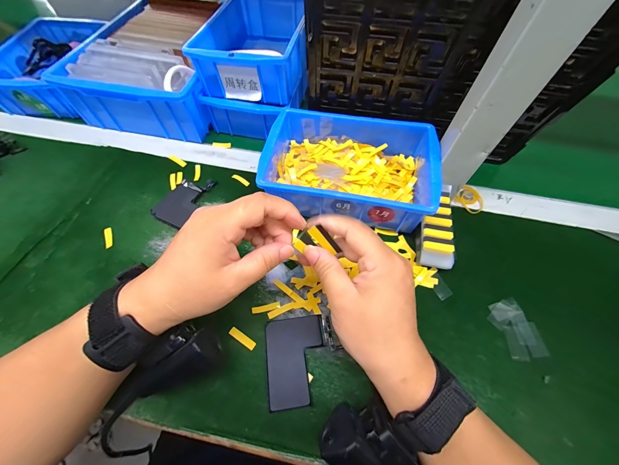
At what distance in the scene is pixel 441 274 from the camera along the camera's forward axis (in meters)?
0.296

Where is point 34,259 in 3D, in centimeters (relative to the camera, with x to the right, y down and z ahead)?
(-31.4, 3.1, 29.9)

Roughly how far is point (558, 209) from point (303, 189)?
0.342m

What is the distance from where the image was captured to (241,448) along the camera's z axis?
0.218 metres

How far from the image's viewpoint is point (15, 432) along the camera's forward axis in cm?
17.1

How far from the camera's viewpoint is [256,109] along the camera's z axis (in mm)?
354

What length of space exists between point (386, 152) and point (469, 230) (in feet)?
0.488

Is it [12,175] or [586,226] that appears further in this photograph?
[12,175]

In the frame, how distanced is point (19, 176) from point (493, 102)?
588 millimetres

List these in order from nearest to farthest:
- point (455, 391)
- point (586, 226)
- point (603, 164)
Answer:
point (455, 391), point (586, 226), point (603, 164)

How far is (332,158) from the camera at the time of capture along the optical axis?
346 millimetres

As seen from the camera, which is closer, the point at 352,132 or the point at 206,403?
the point at 206,403

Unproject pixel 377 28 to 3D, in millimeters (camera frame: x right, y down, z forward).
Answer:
(65, -195, 250)

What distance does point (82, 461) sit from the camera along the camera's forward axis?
0.753 meters

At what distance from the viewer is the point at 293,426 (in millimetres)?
224

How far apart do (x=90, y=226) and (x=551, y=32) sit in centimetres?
48.1

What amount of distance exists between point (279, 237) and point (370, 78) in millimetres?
224

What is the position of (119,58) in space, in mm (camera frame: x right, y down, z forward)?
(-272, -249, 375)

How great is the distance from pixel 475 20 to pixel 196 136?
0.363 meters

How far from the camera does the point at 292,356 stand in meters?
0.250

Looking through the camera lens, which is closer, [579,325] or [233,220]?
[233,220]

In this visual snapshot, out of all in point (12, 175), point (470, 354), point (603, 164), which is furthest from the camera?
point (603, 164)

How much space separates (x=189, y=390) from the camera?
23.9 cm
